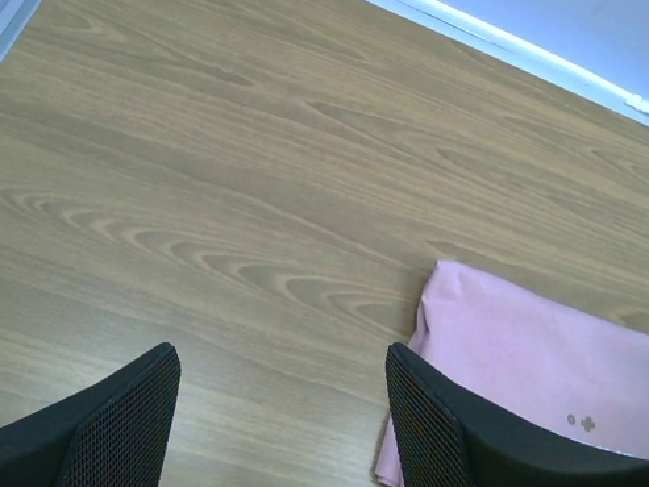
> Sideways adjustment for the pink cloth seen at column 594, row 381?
right by 9.2 in
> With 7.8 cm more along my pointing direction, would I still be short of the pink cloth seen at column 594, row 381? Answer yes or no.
yes
